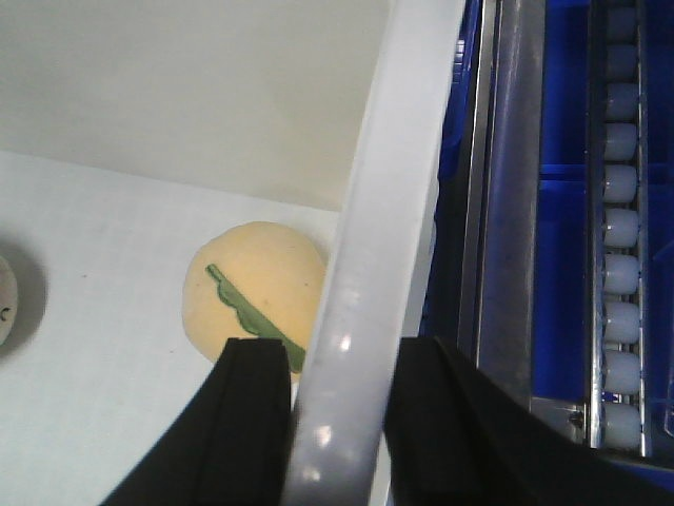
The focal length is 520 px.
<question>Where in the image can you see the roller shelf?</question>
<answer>(621, 274)</answer>
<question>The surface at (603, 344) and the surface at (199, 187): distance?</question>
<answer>~11.6 inches.</answer>
